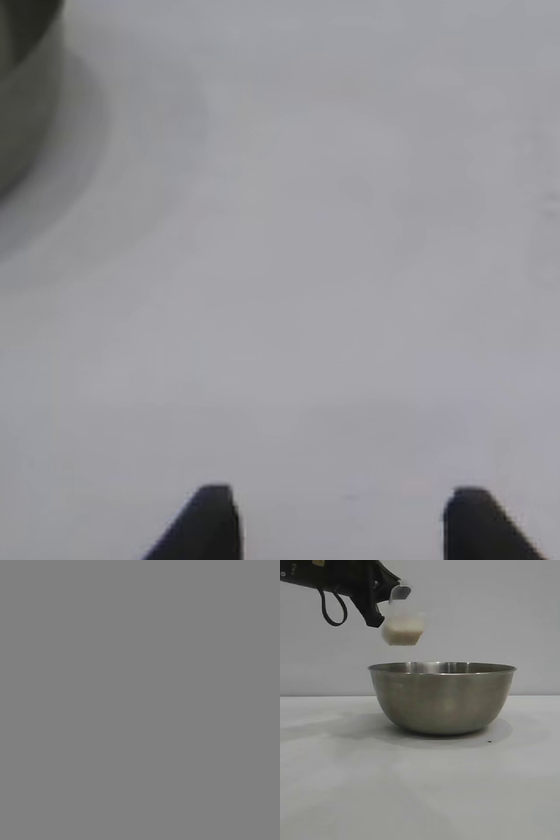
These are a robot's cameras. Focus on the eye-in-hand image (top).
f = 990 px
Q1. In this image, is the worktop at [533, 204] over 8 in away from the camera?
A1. Yes.

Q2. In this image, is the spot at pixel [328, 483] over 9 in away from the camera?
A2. Yes.

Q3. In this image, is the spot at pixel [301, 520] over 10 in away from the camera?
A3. Yes.

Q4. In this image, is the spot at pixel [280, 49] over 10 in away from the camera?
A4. Yes.

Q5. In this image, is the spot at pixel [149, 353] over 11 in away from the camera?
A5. Yes.

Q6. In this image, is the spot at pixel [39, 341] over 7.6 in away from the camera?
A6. Yes.

